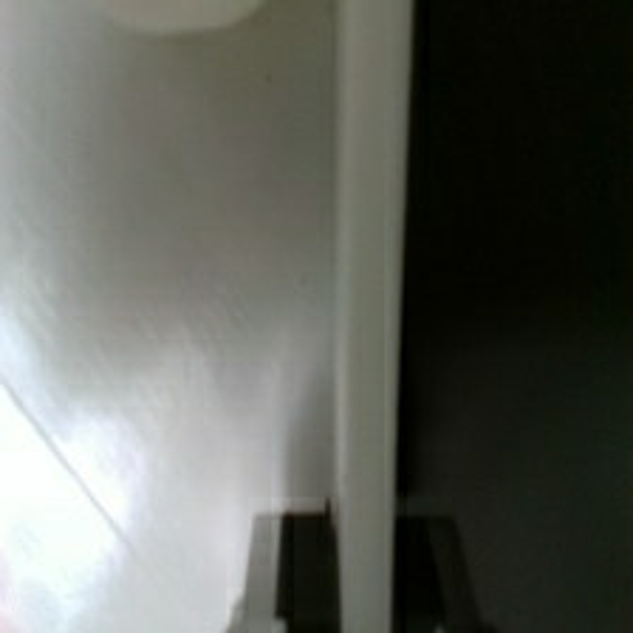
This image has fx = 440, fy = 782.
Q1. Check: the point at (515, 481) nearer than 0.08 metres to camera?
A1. no

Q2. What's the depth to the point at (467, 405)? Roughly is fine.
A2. about 11 centimetres

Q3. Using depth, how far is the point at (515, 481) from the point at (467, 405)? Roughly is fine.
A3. about 2 centimetres

